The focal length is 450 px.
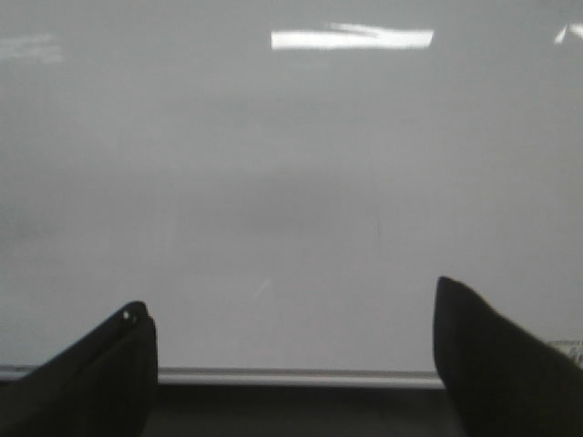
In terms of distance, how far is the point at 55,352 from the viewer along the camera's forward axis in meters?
0.453

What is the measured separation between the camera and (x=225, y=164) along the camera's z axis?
1.257ft

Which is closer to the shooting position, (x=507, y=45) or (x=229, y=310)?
(x=507, y=45)

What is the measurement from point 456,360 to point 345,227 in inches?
11.56

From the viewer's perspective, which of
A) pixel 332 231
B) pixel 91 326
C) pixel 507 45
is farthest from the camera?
pixel 91 326

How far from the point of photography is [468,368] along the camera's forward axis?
0.098 metres

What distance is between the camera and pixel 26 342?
1.481ft

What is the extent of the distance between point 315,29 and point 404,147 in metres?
0.117

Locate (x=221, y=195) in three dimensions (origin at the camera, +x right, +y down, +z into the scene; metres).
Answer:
(-0.058, -0.011, 0.392)

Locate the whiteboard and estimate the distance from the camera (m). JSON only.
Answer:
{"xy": [291, 164], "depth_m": 0.380}

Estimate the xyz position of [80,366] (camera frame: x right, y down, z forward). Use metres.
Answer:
(-0.038, 0.029, 0.083)

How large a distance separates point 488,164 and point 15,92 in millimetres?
394

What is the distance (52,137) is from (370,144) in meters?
0.267

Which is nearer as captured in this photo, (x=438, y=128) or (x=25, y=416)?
(x=25, y=416)

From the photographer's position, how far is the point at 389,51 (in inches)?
13.69

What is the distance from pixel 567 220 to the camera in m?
0.385

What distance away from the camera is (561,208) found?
0.382 m

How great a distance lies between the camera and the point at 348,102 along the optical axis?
0.361m
